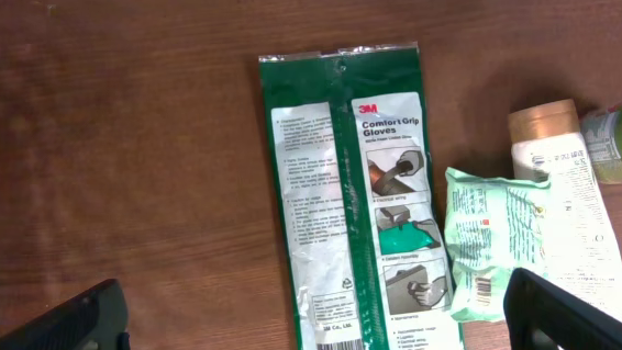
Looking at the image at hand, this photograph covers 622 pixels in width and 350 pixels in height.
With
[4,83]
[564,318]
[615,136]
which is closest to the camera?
[564,318]

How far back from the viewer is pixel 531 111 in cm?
28.2

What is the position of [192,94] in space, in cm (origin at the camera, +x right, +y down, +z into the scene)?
(-10.5, -7.1, 31.4)

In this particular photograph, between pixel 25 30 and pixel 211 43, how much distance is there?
0.548 feet

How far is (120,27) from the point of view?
31.8cm

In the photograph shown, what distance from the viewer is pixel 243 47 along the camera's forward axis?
32.0 cm

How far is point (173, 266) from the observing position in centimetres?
29.9

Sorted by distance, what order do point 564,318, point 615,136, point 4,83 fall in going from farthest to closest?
point 4,83, point 615,136, point 564,318

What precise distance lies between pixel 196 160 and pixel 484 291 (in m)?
0.259

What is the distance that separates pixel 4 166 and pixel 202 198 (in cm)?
17.3

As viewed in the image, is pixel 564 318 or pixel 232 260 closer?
pixel 564 318

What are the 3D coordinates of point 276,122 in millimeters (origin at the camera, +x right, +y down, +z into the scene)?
(-30, -45, 304)

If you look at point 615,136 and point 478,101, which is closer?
point 615,136

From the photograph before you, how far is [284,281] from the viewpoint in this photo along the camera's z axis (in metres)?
0.302

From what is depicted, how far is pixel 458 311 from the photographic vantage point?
0.929 feet

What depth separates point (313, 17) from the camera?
12.82 inches

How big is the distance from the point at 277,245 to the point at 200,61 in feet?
0.579

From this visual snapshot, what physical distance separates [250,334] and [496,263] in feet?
0.680

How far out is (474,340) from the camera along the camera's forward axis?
304 mm

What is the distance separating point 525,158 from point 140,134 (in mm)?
323

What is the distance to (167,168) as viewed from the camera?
30.7 cm

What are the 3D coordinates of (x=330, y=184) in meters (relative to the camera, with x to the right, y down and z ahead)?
(0.016, 0.008, 0.298)
